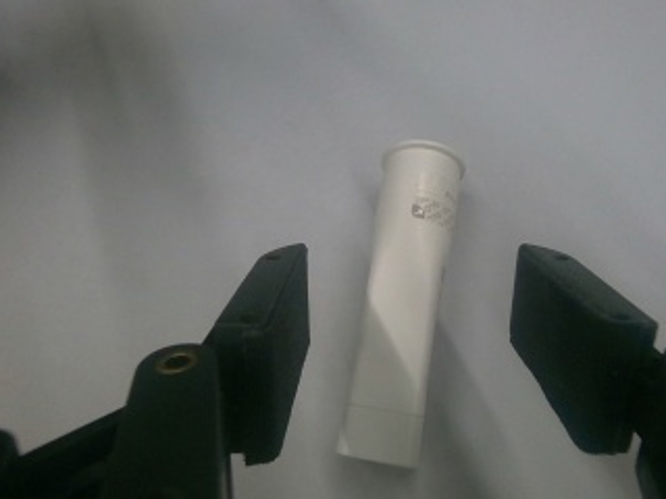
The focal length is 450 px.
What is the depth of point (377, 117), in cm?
17.4
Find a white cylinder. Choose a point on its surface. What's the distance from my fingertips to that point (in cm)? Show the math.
Where the fingertips would meet: pixel (397, 275), depth ~ 11.2 cm
White cylinder: pixel (381, 431), depth ~ 10.8 cm
Forward = object depth - fingertip depth = 10.8 - 11.2 = -0.4 cm
Right of the fingertips ~ -0.4 cm
Down from the fingertips ~ 3.7 cm
Straight-line distance = sqrt(forward**2 + right**2 + down**2) = sqrt((-0.4)**2 + (-0.4)**2 + 3.7**2) = 3.7 cm
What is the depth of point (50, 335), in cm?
14.8
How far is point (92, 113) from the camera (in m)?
0.189
